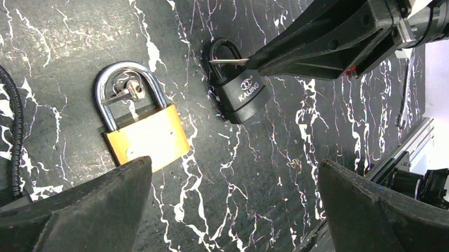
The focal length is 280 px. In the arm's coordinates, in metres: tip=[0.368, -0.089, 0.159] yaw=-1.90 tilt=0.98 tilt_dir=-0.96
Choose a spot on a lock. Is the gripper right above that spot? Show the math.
Lock: pixel (152, 137)
Spot straight below the gripper: (139, 134)
Gap right in the image ~ 0.012 m
Gap up in the image ~ -0.003 m
Image right, in the arm's axes = (cos(yaw), sin(yaw)) = (cos(-1.90), sin(-1.90)) = (-0.323, -0.946)
Image up, in the arm's axes = (-sin(yaw), cos(yaw)) = (0.946, -0.323)
Move = gap right * image right + gap up * image up = 0.012 * (-0.323, -0.946) + (-0.003) * (0.946, -0.323) = (-0.007, -0.010) m
Target = tip + move = (0.368, -0.089) + (-0.007, -0.010) = (0.361, -0.099) m
Distance to move = sqrt((-0.007)**2 + (-0.010)**2) = 0.012 m
Lined up (within 0.02 m)? 0.012 < 0.02, so yes
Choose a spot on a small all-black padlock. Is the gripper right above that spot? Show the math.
Small all-black padlock: pixel (236, 81)
Spot straight below the gripper: (139, 134)
Gap right in the image ~ 0.101 m
Gap up in the image ~ 0.047 m
Image right, in the arm's axes = (cos(yaw), sin(yaw)) = (cos(-1.90), sin(-1.90)) = (-0.323, -0.946)
Image up, in the arm's axes = (-sin(yaw), cos(yaw)) = (0.946, -0.323)
Move = gap right * image right + gap up * image up = 0.101 * (-0.323, -0.946) + 0.047 * (0.946, -0.323) = (0.012, -0.111) m
Target = tip + move = (0.368, -0.089) + (0.012, -0.111) = (0.380, -0.200) m
Distance to move = sqrt(0.012**2 + (-0.111)**2) = 0.112 m
Lined up (within 0.02 m)? 0.112 >= 0.02, so no
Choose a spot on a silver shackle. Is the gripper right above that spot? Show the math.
Silver shackle: pixel (120, 67)
Spot straight below the gripper: (139, 134)
Gap right in the image ~ -0.012 m
Gap up in the image ~ 0.057 m
Image right, in the arm's axes = (cos(yaw), sin(yaw)) = (cos(-1.90), sin(-1.90)) = (-0.323, -0.946)
Image up, in the arm's axes = (-sin(yaw), cos(yaw)) = (0.946, -0.323)
Move = gap right * image right + gap up * image up = -0.012 * (-0.323, -0.946) + 0.057 * (0.946, -0.323) = (0.058, -0.007) m
Target = tip + move = (0.368, -0.089) + (0.058, -0.007) = (0.426, -0.096) m
Distance to move = sqrt(0.058**2 + (-0.007)**2) = 0.058 m
Lined up (within 0.02 m)? 0.058 >= 0.02, so no
